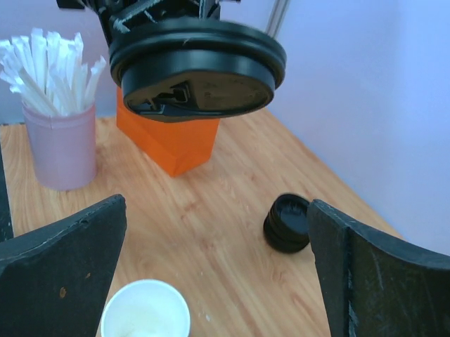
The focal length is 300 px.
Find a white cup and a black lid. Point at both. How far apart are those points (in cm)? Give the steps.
White cup: at (147, 312), depth ≈ 34.3 cm
Black lid: at (286, 221), depth ≈ 53.6 cm
Difference in the image plane ≈ 20.8 cm
Depth difference = 53.6 − 34.3 = 19.3 cm
Straight-line distance = √(difference in the image plane² + depth difference²) = √(20.8² + 19.3²) = 28.4 cm
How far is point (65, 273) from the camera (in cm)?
9.4
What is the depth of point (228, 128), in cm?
82.5
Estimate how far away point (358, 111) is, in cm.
72.0
